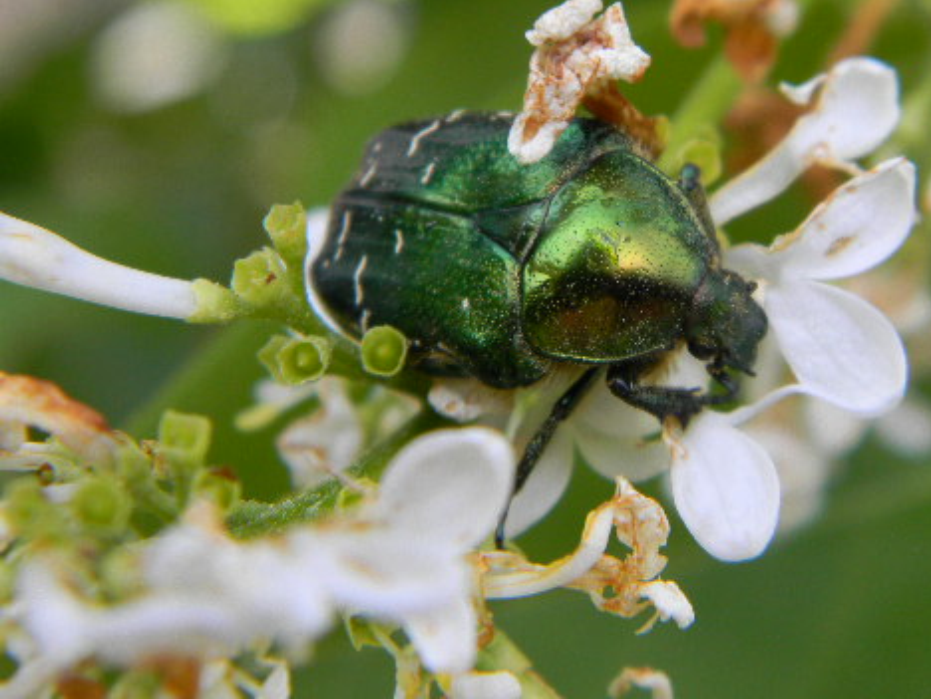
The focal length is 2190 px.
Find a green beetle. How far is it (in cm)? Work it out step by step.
Location: (536, 263)
Edge pixels: (333, 212), (766, 323)
Apparent size = sqrt((766 - 333)**2 + (323 - 212)**2) = 447 px
True size ~ 1.8 cm
Depth = focal length * true size / apparent size = 2190 * 1.8 / 447 = 8.8 cm
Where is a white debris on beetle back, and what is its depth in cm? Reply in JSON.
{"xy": [571, 68], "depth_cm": 8.6}
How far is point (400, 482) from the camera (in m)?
0.08
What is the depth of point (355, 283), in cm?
8.9
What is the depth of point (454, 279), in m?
0.09
